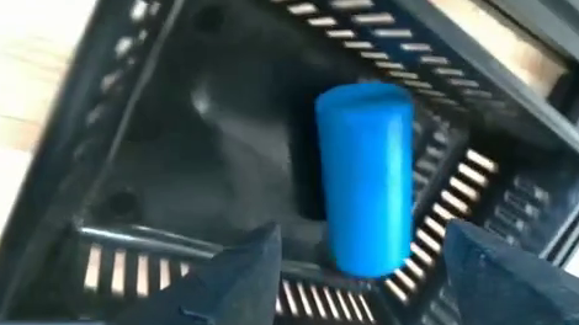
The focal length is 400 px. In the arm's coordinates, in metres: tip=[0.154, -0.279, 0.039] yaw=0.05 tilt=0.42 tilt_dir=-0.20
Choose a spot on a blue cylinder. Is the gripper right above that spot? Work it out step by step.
Blue cylinder: at (366, 180)
Going straight down, the gripper lands at: (307, 166)
Gap right in the picture ~ 0.013 m
Gap up in the picture ~ 0.002 m
Picture right, in the arm's axes = (cos(yaw), sin(yaw)) = (cos(0.05), sin(0.05)) = (0.999, 0.050)
Picture up, in the arm's axes = (-sin(yaw), cos(yaw)) = (-0.050, 0.999)
Move = gap right * picture right + gap up * picture up = 0.013 * (0.999, 0.050) + 0.002 * (-0.050, 0.999) = (0.013, 0.003) m
Goal = tip + move = (0.154, -0.279) + (0.013, 0.003) = (0.167, -0.276) m
Distance to move = sqrt(0.013**2 + 0.003**2) = 0.013 m
Lined up (within 0.02 m)? 0.013 < 0.02, so yes
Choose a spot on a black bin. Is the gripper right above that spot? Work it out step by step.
Black bin: at (174, 131)
Going straight down, the gripper lands at: (307, 166)
Gap right in the picture ~ -0.043 m
Gap up in the picture ~ 0.021 m
Picture right, in the arm's axes = (cos(yaw), sin(yaw)) = (cos(0.05), sin(0.05)) = (0.999, 0.050)
Picture up, in the arm's axes = (-sin(yaw), cos(yaw)) = (-0.050, 0.999)
Move = gap right * picture right + gap up * picture up = -0.043 * (0.999, 0.050) + 0.021 * (-0.050, 0.999) = (-0.044, 0.019) m
Goal = tip + move = (0.154, -0.279) + (-0.044, 0.019) = (0.110, -0.260) m
Distance to move = sqrt((-0.044)**2 + 0.019**2) = 0.048 m
Lined up (within 0.02 m)? 0.048 >= 0.02, so no
